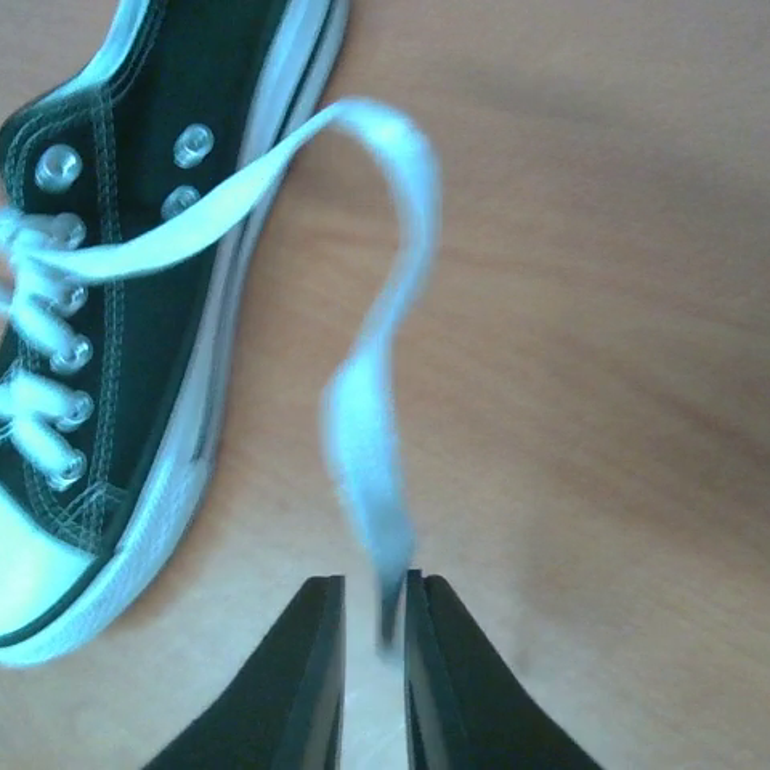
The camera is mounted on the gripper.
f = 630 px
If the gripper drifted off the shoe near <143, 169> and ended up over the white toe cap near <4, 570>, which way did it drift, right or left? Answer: left
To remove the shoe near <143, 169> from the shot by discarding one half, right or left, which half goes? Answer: left
